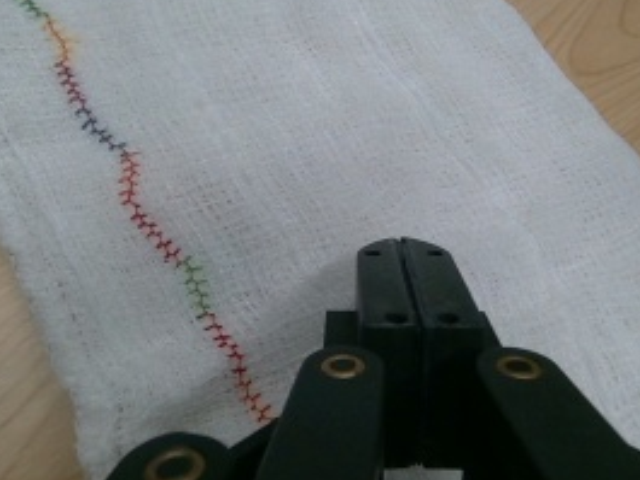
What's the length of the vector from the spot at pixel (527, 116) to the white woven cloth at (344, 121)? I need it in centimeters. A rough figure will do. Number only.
6

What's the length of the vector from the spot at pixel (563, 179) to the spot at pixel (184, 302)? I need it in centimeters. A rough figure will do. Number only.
11

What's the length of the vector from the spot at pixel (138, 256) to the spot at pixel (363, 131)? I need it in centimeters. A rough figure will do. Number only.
7

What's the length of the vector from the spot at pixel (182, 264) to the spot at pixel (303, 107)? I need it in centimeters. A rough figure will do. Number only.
5

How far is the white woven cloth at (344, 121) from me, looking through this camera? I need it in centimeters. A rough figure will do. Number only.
14

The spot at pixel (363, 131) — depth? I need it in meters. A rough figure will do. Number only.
0.14

